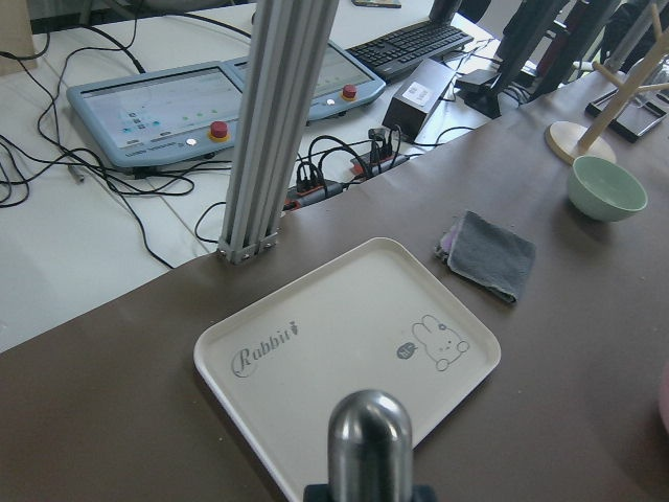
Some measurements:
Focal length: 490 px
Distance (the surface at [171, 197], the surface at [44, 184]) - 0.180 meters
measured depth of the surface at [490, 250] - 0.690 meters
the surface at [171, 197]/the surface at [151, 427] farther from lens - The surface at [171, 197]
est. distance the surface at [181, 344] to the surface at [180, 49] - 0.749 meters
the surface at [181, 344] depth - 0.492 meters
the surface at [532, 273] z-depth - 0.697 meters
